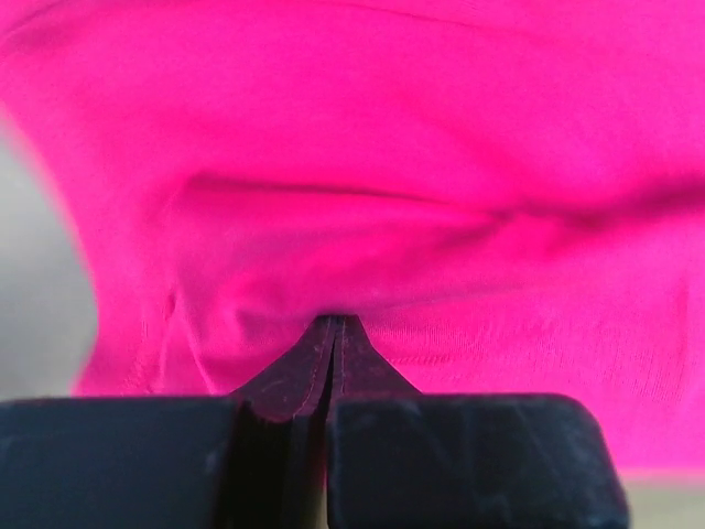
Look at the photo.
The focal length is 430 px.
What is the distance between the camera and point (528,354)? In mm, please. Roughly 156 mm.
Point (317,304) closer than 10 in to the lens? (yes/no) Yes.
